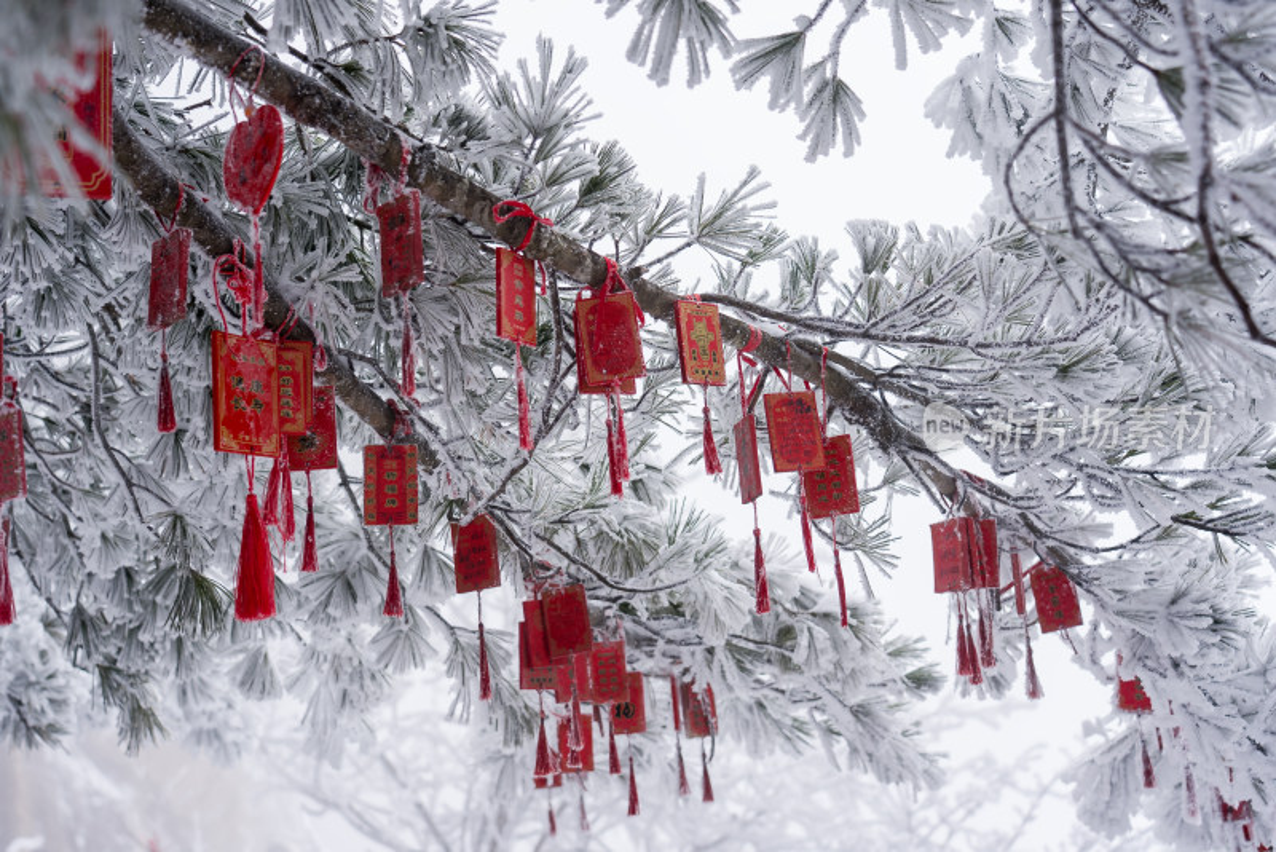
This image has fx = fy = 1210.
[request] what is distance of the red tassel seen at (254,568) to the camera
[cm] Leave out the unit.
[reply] 95.7
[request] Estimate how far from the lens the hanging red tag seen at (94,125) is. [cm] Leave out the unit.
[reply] 72.7
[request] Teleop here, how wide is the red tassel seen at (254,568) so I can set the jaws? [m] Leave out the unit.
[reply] 0.026
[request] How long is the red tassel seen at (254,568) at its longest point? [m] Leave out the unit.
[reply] 0.101
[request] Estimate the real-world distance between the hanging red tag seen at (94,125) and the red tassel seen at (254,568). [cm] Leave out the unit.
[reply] 37.3
